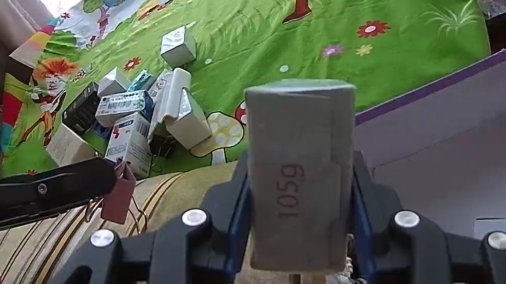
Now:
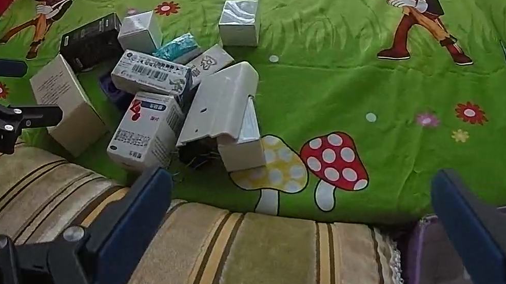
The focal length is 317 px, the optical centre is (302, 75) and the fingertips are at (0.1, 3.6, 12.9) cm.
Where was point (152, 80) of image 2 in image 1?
[122, 108]
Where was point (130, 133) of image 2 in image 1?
[114, 147]
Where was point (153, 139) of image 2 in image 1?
[129, 144]
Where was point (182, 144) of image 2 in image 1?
[150, 141]
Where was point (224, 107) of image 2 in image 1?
[165, 100]
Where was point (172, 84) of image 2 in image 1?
[135, 105]
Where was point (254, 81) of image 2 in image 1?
[187, 78]
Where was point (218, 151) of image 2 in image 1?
[170, 133]
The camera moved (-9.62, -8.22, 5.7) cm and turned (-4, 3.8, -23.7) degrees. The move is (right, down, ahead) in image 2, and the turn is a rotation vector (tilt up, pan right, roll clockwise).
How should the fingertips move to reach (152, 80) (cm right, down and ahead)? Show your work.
Same point in image 1: (122, 108)
Lens distortion: too large to triangulate
Depth ~ 26.1 cm
Right of the camera ~ -13.4 cm
Down from the camera ~ 0.4 cm
From the fingertips = (right, down, depth) - fingertips = (-13.4, 0.4, 26.1) - (0.1, 3.6, 12.9) = (-13.5, -3.2, 13.2) cm
Between the fingers? no
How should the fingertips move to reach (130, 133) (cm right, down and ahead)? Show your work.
Same point in image 1: (114, 147)
Lens distortion: too large to triangulate
Depth ~ 23.0 cm
Right of the camera ~ -14.2 cm
Down from the camera ~ 4.8 cm
From the fingertips = (right, down, depth) - fingertips = (-14.2, 4.8, 23.0) - (0.1, 3.6, 12.9) = (-14.3, 1.2, 10.1) cm
Between the fingers? no
